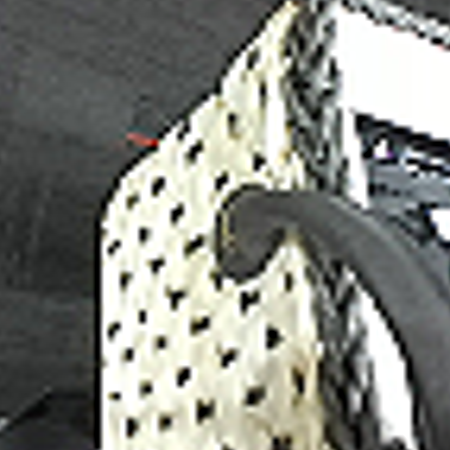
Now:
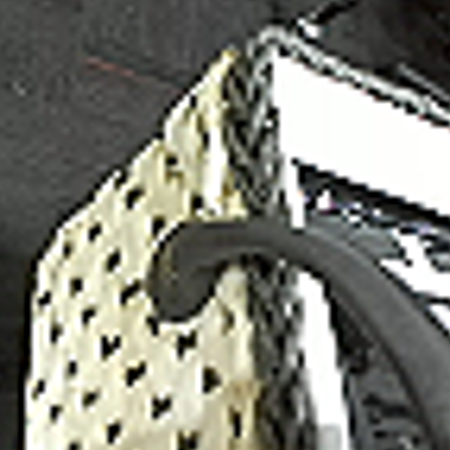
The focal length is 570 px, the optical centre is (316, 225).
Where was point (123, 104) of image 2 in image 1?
[206, 10]
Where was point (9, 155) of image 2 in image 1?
[93, 46]
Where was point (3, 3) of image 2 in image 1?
out of view
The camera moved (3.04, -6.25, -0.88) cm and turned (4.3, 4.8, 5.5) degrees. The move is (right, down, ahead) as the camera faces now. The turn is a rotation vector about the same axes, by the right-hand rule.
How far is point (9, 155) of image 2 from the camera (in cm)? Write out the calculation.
Same point in image 1: (93, 46)
Lens distortion: small
With the camera's turn undone = (93, 46) rotated by (-4.3, -4.8, -5.5) degrees = (26, 111)
Shift in y = 111 - 155 = -44 px
Pixels from centre = 111 - 225 = -114 px
Depth = (focal length * move down - pixels from centre * move ahead) / shift = (570 * (-6.25) - (-114) * (-0.88)) / (-44) = (-3562.5 - 100.32) / (-44) = -3662.82 / (-44) = 83.2 cm
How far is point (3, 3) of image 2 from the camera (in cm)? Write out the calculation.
Same point in image 1: out of view, so can't triangulate
Depth: about 87.9 cm
